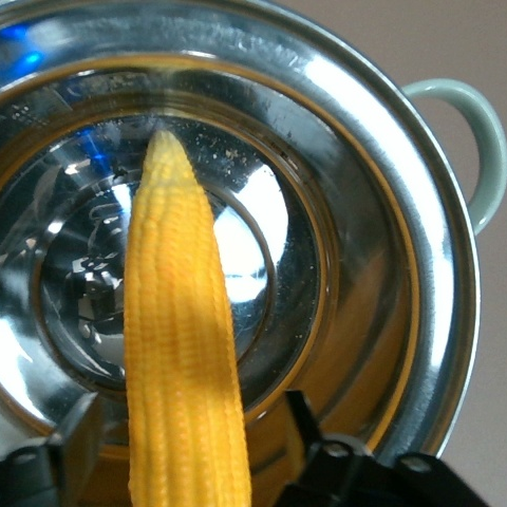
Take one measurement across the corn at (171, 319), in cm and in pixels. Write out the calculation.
Real span: about 4.1 cm
Edges: (123, 321), (231, 317)
Span in pixels = sqrt((231 - 123)^2 + (321 - 317)^2) = 108 px
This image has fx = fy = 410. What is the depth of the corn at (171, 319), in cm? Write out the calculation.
Depth = focal length * real span / span in pixels = 410 * 4.1 / 108 = 15.6 cm
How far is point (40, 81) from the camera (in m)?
0.124
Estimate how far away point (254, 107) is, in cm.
16.4
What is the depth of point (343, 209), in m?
0.188
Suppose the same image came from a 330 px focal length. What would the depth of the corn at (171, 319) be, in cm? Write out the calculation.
Depth = focal length * real span / span in pixels = 330 * 4.1 / 108 = 12.5 cm
